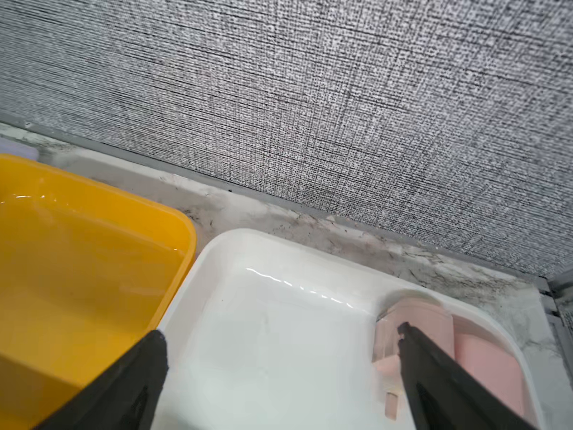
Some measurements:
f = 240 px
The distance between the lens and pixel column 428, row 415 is 8cm.
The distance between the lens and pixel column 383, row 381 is 29cm.
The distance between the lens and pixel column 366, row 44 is 25cm.
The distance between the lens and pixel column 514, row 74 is 24cm.
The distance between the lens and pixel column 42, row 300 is 30cm.
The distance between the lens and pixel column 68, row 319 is 29cm.
